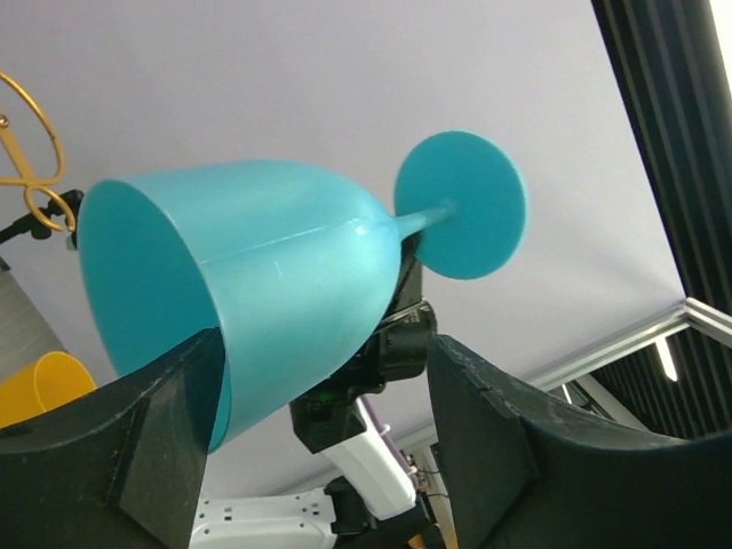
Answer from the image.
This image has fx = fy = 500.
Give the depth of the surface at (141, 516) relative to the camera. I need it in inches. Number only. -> 3.1
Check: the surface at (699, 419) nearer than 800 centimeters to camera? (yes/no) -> Yes.
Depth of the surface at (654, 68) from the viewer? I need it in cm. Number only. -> 232.5
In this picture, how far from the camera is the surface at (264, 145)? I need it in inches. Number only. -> 28.5
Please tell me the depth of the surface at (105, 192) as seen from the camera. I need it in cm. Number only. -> 14.5
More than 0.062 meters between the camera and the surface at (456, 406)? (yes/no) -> Yes.
